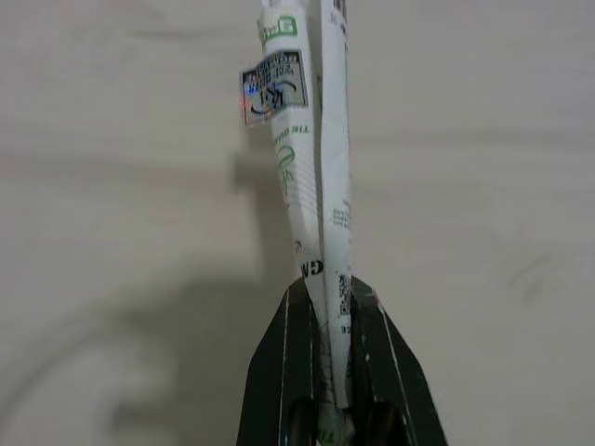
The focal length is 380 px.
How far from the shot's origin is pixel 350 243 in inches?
3.09

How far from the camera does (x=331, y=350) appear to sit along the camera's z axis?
0.247ft

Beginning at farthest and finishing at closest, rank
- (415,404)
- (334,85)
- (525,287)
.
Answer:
(525,287) → (334,85) → (415,404)

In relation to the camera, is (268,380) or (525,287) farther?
(525,287)

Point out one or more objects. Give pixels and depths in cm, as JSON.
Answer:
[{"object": "rolled white paper wrapper", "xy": [312, 166], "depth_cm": 8.6}]

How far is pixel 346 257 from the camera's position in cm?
7.7

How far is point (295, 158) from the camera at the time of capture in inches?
3.42

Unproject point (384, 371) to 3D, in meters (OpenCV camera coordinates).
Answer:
(0.016, 0.028, 0.070)

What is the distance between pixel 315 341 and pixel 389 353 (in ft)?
0.047

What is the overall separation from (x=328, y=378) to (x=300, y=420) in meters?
0.013

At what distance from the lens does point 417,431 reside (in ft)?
0.212

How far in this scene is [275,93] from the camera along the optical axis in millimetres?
96

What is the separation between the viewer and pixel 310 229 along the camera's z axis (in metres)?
0.080

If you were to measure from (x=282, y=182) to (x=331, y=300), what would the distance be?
2.9cm

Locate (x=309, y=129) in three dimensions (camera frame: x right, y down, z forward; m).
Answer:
(0.002, -0.022, 0.089)

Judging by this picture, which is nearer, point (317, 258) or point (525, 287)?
point (317, 258)

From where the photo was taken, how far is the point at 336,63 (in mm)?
93

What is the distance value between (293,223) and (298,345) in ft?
0.082
